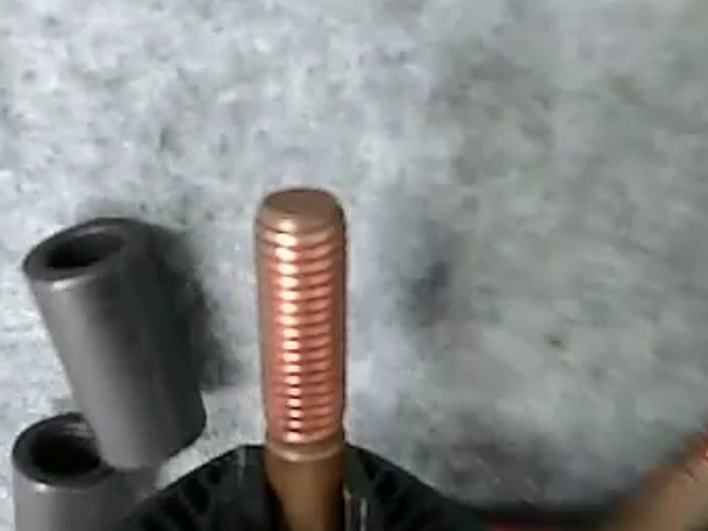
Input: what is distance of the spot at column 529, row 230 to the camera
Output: roughly 13.1 centimeters
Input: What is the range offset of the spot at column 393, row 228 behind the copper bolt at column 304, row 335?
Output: roughly 2.6 centimeters
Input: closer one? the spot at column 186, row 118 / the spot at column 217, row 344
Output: the spot at column 186, row 118
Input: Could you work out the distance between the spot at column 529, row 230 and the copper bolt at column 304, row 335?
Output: roughly 4.1 centimeters
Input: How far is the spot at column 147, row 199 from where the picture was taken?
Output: roughly 13.2 centimeters
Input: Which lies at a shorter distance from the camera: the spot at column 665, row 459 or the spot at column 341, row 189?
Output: the spot at column 341, row 189
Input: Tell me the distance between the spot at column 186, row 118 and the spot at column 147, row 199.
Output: roughly 1.4 centimeters
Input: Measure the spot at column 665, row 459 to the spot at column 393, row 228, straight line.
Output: roughly 6.1 centimeters
